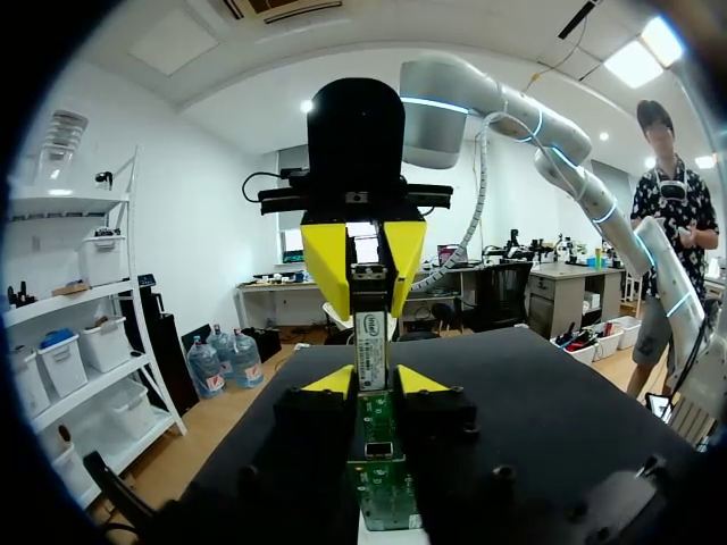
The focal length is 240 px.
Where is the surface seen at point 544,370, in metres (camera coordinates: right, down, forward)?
(0.352, 0.193, 0.376)

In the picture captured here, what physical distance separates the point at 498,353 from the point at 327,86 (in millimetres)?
587

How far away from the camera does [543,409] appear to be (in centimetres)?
27.0

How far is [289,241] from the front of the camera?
3375 mm

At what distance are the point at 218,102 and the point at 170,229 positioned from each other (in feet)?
4.094

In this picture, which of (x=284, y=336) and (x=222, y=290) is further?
(x=284, y=336)

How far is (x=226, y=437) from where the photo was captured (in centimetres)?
26.1

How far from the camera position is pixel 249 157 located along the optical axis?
2654mm

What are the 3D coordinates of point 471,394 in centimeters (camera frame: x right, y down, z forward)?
(17.3, 20.9, 36.5)

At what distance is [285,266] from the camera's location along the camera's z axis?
10.832 feet

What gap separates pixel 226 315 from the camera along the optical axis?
2303 mm

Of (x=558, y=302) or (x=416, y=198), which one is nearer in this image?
(x=416, y=198)

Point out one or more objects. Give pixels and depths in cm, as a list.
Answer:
- white label (372, 338): 9.5 cm

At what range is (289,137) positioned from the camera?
8.544 ft

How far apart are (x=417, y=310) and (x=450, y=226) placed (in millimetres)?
1179

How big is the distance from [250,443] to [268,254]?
335.6 centimetres

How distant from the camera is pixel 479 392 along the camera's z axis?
0.368 metres

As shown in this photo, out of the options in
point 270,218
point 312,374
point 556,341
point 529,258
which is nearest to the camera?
point 312,374
